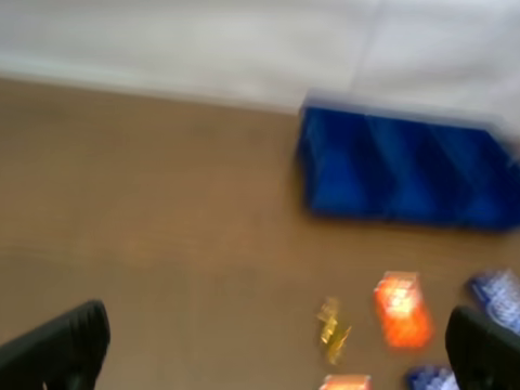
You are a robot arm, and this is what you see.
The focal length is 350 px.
How far forward until the jaws are level with the blue packet @ column 495, row 286 in inches? Roughly 9.1 inches
Given the gripper's current pointing direction, how far ahead of the fingertips is the blue tray @ column 377, row 172 in inches? Roughly 13.4 inches
Gripper needs to go left or right to reach the blue tray @ column 377, row 172? Right
For alignment with the blue packet @ column 495, row 286, is a left correction of the hand required? No
Must the end effector translate rightward to align with the small orange plastic candy box @ column 401, row 308? Yes
